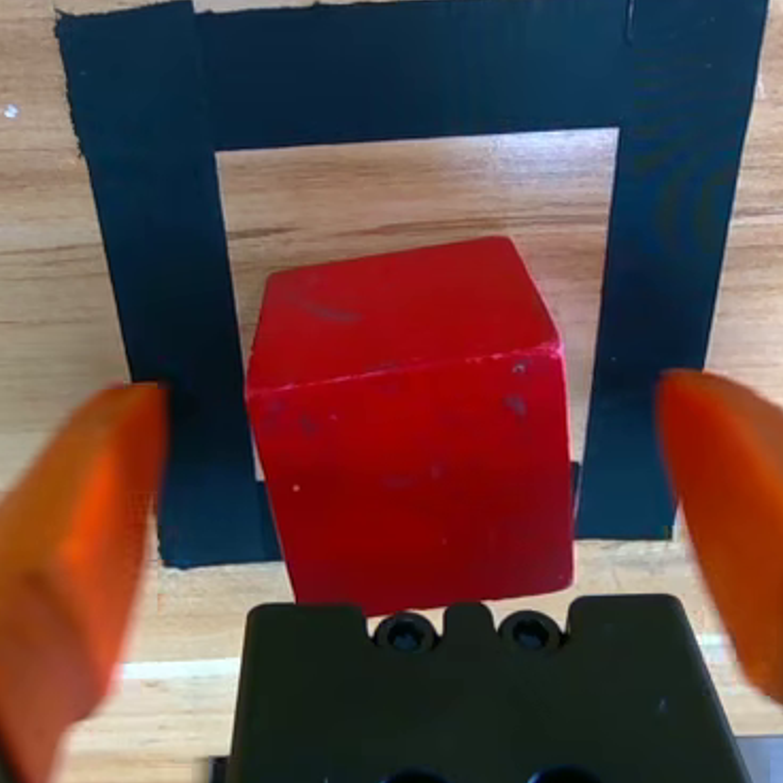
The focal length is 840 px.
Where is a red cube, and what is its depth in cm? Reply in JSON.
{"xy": [407, 371], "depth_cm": 10.1}
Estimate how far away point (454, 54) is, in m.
0.123
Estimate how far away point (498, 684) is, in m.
0.073
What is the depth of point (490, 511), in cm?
11.1
